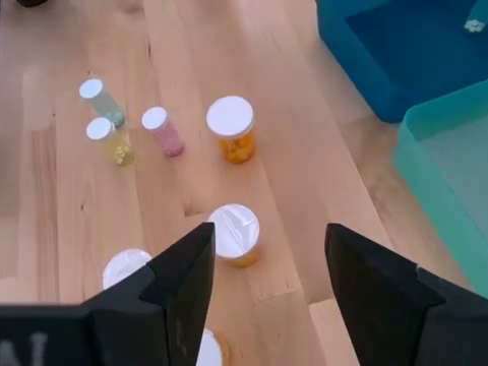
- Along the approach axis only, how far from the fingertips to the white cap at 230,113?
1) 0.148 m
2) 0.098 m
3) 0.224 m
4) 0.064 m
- 3)
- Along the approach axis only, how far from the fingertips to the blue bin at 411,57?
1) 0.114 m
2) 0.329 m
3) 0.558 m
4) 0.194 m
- 2)
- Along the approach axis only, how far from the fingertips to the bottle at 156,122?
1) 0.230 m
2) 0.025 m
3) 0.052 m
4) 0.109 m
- 1)
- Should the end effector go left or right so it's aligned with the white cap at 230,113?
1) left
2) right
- 1)
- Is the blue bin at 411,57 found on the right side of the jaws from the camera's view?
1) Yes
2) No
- 1)
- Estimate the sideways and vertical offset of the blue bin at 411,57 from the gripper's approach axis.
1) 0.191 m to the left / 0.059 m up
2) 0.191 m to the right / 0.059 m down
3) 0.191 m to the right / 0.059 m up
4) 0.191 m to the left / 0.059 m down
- 3)
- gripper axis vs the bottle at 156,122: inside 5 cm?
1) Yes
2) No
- 2)
